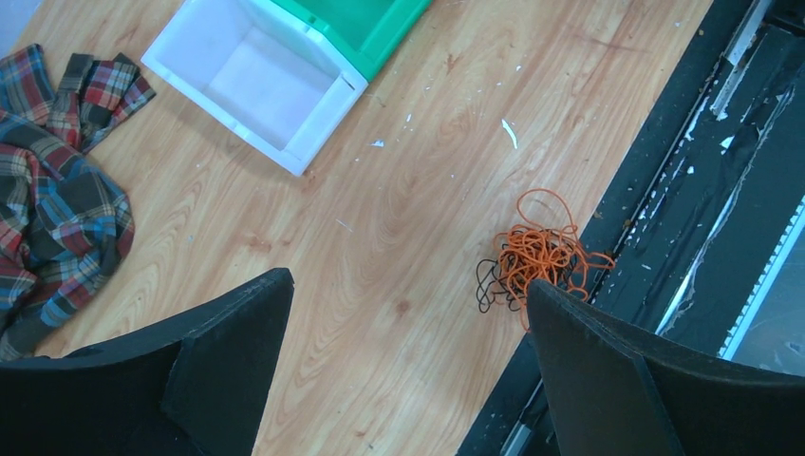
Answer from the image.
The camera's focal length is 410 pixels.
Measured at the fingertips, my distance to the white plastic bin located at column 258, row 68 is 40.7 centimeters.
